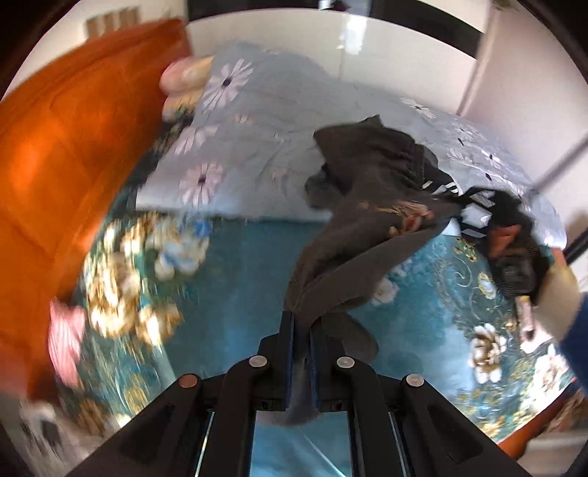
Input: Find the distance between the teal flowered bedspread located at (235, 279) and the camera. Don't guess: give "can't see it" if it isn't shown.
Output: About 0.457 m from the camera.
Input: depth from camera for the spot at pixel (305, 220)
Output: Roughly 0.546 m.
